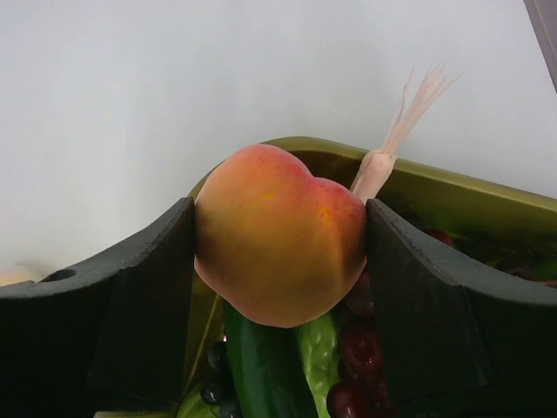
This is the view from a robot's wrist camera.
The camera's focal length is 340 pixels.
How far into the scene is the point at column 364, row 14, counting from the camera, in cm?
around 44.0 cm
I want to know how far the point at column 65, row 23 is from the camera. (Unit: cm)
around 44.8 cm
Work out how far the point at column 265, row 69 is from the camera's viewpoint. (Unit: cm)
around 42.5 cm
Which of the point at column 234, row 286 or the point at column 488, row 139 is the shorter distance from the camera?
the point at column 234, row 286
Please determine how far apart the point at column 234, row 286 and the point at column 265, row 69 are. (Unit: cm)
around 35.1 cm
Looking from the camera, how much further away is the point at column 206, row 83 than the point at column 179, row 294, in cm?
around 30.8 cm
